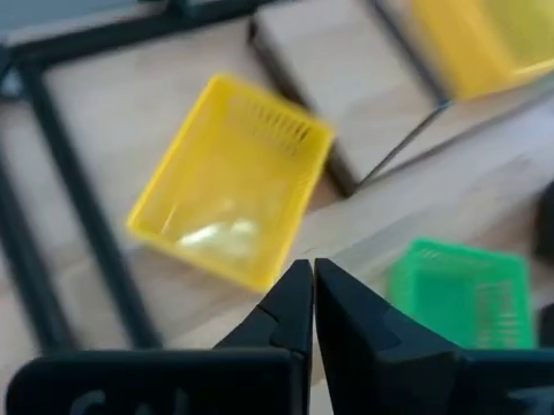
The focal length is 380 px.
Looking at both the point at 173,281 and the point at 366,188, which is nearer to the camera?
the point at 173,281

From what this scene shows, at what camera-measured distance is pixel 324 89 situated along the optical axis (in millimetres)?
352

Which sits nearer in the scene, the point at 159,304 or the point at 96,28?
the point at 159,304

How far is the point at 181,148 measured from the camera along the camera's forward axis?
294 mm

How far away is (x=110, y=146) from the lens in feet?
1.091

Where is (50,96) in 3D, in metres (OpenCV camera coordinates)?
(-0.195, -0.096, 0.319)

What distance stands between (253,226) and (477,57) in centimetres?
26.0

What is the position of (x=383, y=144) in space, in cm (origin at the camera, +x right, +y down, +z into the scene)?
(9.9, -5.8, 34.6)

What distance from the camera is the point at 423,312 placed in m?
0.350

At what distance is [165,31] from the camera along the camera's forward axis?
0.372 m

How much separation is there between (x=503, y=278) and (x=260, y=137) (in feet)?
0.847

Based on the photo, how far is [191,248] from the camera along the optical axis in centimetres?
31.8

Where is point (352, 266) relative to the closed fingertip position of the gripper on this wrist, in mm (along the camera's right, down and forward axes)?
(61, 35, 240)

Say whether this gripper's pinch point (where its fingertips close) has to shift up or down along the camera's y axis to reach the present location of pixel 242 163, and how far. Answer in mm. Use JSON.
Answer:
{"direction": "up", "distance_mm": 62}

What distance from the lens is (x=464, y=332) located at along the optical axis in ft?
1.159

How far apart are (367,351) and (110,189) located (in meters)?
0.308

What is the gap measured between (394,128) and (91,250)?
284 millimetres

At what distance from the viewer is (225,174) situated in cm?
34.6

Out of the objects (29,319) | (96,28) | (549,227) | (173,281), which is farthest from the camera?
(549,227)

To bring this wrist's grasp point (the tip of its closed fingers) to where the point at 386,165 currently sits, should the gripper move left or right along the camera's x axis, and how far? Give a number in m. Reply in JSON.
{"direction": "right", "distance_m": 0.089}

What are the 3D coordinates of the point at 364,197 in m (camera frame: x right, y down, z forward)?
(0.087, -0.010, 0.375)

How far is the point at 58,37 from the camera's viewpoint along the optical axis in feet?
1.110

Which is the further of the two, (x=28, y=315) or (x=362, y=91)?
(x=362, y=91)

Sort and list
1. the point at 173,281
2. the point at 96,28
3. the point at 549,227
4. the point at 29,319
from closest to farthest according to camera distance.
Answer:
the point at 29,319
the point at 173,281
the point at 96,28
the point at 549,227

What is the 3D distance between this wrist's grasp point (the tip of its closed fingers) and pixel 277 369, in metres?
0.075

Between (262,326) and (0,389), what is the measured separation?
0.960 feet

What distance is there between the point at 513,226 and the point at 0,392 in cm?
49.0
